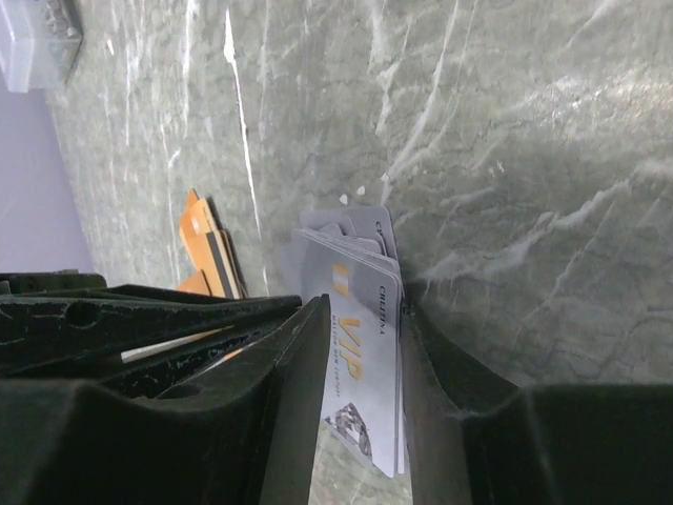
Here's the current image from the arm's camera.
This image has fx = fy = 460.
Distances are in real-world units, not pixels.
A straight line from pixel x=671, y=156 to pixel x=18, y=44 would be 0.44 m long.
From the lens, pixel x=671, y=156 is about 0.08 m away.
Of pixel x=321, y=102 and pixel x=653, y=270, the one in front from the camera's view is pixel x=653, y=270.
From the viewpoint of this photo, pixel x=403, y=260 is 0.15 m away.
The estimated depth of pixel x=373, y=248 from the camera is 0.16 m.
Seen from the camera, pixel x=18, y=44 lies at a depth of 0.37 m.
